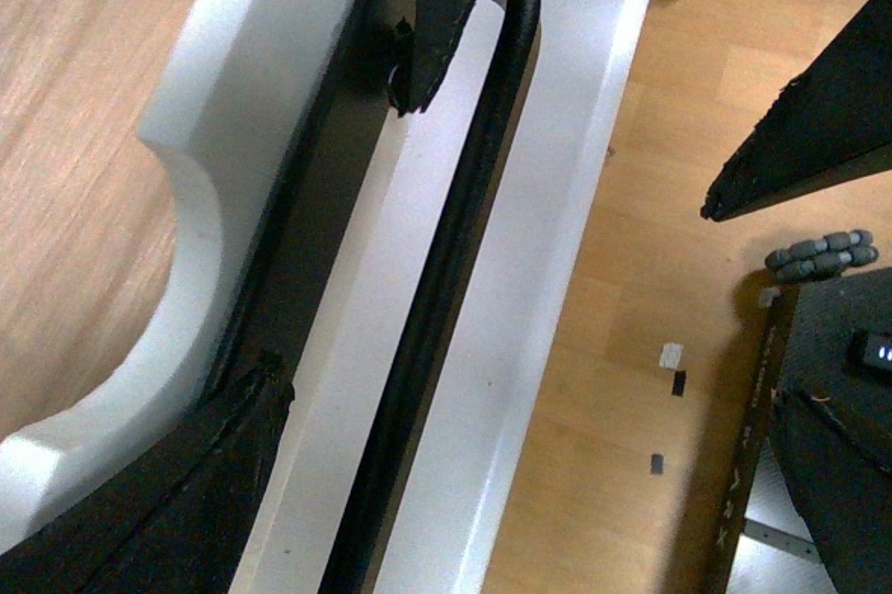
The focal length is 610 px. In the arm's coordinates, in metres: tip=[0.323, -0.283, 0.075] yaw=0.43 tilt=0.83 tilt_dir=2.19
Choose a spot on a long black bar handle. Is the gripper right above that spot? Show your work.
Long black bar handle: at (434, 309)
Spot straight below the gripper: (573, 413)
Error right in the picture ≈ -0.014 m
Error up in the picture ≈ 0.010 m
Picture right, in the arm's axes = (cos(yaw), sin(yaw)) = (cos(0.43), sin(0.43)) = (0.909, 0.417)
Picture up, in the arm's axes = (-sin(yaw), cos(yaw)) = (-0.417, 0.909)
Move = error right × picture right + error up × picture up = -0.014 × (0.909, 0.417) + 0.010 × (-0.417, 0.909) = (-0.017, 0.003) m
Target = tip + move = (0.323, -0.283) + (-0.017, 0.003) = (0.306, -0.280) m
Length of the move = √((-0.017)² + 0.003²) = 0.017 m
Lined up (within 0.02 m)? 0.017 < 0.02, so yes
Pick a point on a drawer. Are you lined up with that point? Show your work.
Drawer: at (517, 247)
Spot straight below the gripper: (573, 413)
Error right in the picture ≈ -0.016 m
Error up in the picture ≈ 0.067 m
Picture right, in the arm's axes = (cos(yaw), sin(yaw)) = (cos(0.43), sin(0.43)) = (0.909, 0.417)
Picture up, in the arm's axes = (-sin(yaw), cos(yaw)) = (-0.417, 0.909)
Move = error right × picture right + error up × picture up = -0.016 × (0.909, 0.417) + 0.067 × (-0.417, 0.909) = (-0.042, 0.054) m
Target = tip + move = (0.323, -0.283) + (-0.042, 0.054) = (0.281, -0.229) m
Length of the move = √((-0.042)² + 0.054²) = 0.068 m
Lined up (within 0.02 m)? 0.068 ≥ 0.02, so no
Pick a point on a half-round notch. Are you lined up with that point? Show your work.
Half-round notch: at (194, 232)
Spot straight below the gripper: (573, 413)
Error right in the picture ≈ -0.046 m
Error up in the picture ≈ 0.017 m
Picture right, in the arm's axes = (cos(yaw), sin(yaw)) = (cos(0.43), sin(0.43)) = (0.909, 0.417)
Picture up, in the arm's axes = (-sin(yaw), cos(yaw)) = (-0.417, 0.909)
Move = error right × picture right + error up × picture up = -0.046 × (0.909, 0.417) + 0.017 × (-0.417, 0.909) = (-0.049, -0.004) m
Target = tip + move = (0.323, -0.283) + (-0.049, -0.004) = (0.274, -0.287) m
Length of the move = √((-0.049)² + (-0.004)²) = 0.049 m
Lined up (within 0.02 m)? 0.049 ≥ 0.02, so no
